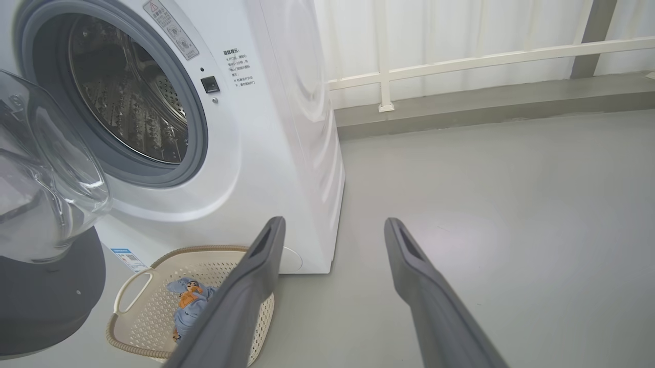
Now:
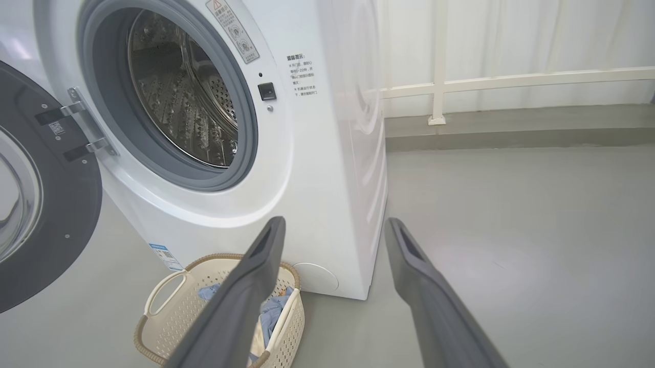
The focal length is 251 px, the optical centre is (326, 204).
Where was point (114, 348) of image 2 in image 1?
[86, 356]
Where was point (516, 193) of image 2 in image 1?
[457, 167]
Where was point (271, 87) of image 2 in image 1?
[214, 80]
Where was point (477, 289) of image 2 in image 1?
[426, 252]
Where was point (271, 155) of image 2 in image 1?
[222, 145]
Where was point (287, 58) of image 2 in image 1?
[224, 53]
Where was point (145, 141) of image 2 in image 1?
[95, 144]
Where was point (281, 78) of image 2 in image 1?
[221, 71]
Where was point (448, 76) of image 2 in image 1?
[393, 65]
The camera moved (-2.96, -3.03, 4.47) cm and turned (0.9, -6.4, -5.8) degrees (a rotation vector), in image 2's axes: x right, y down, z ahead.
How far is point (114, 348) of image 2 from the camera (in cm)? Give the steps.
Same point in image 1: (86, 356)
Lens distortion: too large to triangulate
Depth ≈ 58.6 cm
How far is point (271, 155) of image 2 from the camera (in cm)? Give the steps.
Same point in image 1: (222, 145)
Lens distortion: small
Without the rotation = (222, 145) rotated by (-0.9, 6.4, 5.8) degrees = (260, 143)
Disparity in y = 143 - 155 = -12 px
Pixels from centre = 143 - 204 = -61 px
Depth = (focal length · move down - pixels from centre · move ahead) / disparity = (251 · (-3.03) - (-61) · 4.47) / (-12) = (-760.53 - (-272.67)) / (-12) = -487.86 / (-12) = 40.7 cm
